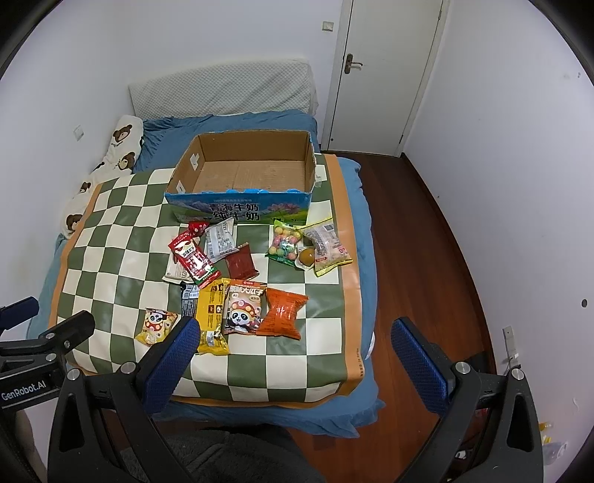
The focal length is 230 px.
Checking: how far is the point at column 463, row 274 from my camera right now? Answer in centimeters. 140.5 cm.
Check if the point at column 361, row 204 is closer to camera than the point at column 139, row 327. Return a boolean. False
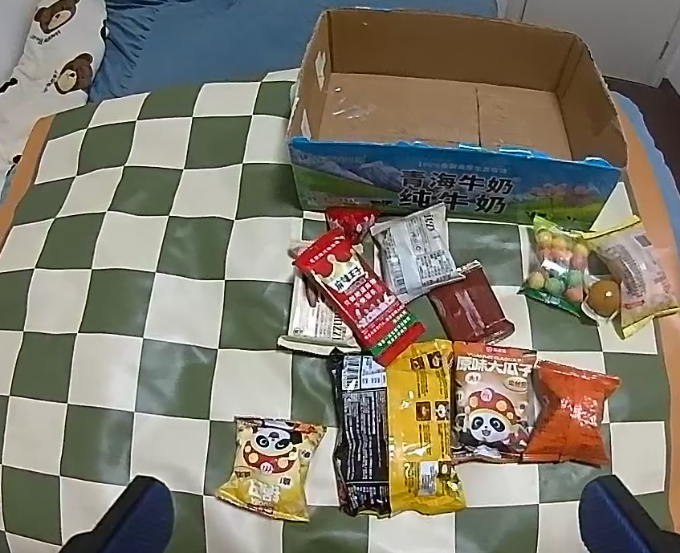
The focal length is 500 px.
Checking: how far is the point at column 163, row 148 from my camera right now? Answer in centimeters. 49.4 cm.
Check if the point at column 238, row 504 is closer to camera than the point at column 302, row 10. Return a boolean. True
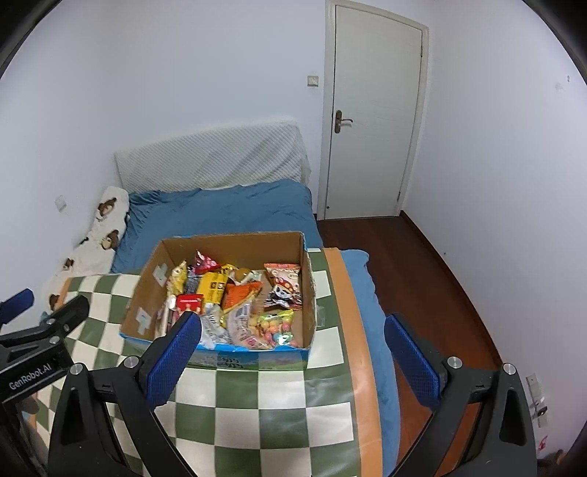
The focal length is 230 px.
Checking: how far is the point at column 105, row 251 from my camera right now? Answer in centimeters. 95.0 cm.
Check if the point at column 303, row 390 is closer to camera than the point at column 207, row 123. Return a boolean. True
